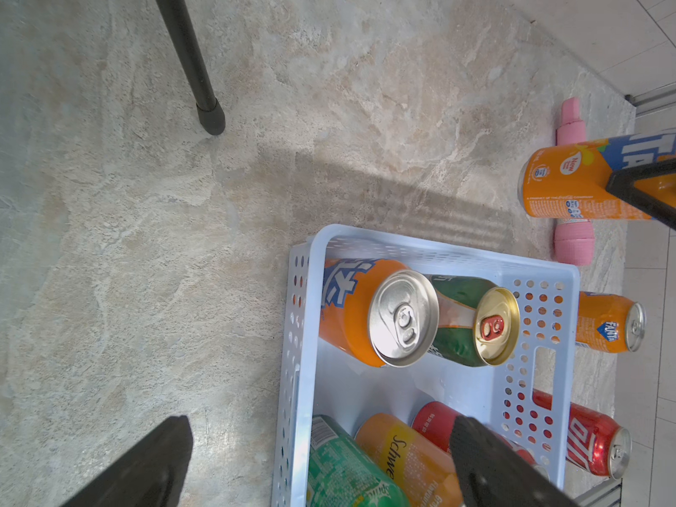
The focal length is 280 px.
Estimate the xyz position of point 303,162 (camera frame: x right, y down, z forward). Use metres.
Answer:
(-0.032, -0.077, 0.258)

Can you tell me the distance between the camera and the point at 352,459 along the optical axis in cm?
19.8

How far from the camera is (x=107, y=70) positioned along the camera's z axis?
0.616 ft

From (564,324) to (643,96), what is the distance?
569mm

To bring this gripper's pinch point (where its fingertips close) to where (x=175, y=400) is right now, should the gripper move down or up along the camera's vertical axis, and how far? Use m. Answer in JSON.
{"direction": "down", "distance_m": 0.050}

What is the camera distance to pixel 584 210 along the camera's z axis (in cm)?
30.1

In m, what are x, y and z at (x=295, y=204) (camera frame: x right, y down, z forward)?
(-0.039, -0.040, 0.253)

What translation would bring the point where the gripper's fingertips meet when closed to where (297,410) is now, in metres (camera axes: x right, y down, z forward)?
(-0.021, 0.039, 0.082)

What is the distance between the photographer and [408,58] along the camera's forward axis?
0.32 metres

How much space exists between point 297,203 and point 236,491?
0.24m

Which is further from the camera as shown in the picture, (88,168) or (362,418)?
(362,418)

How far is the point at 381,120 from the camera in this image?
0.987 ft

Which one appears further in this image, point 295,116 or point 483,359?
point 295,116

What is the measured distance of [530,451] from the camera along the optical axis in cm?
35.2

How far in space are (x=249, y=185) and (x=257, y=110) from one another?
0.06 m

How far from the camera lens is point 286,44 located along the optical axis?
0.25 metres

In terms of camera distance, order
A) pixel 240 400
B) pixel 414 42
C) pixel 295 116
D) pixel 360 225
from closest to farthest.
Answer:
pixel 240 400
pixel 295 116
pixel 360 225
pixel 414 42

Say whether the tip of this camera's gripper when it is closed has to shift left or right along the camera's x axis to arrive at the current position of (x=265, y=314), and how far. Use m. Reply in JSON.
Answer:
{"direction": "left", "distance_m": 0.058}

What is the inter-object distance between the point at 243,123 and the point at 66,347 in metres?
0.20

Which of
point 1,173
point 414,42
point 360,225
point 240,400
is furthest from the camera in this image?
point 414,42

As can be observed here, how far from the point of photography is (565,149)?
322 millimetres

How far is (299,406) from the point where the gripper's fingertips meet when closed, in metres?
0.09

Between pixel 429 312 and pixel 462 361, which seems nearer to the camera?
pixel 429 312

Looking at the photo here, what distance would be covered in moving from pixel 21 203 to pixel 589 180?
0.46 m

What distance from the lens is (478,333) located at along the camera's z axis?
20.2 centimetres

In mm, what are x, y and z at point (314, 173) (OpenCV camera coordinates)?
(-23, -68, 263)

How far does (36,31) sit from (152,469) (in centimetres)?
25.1
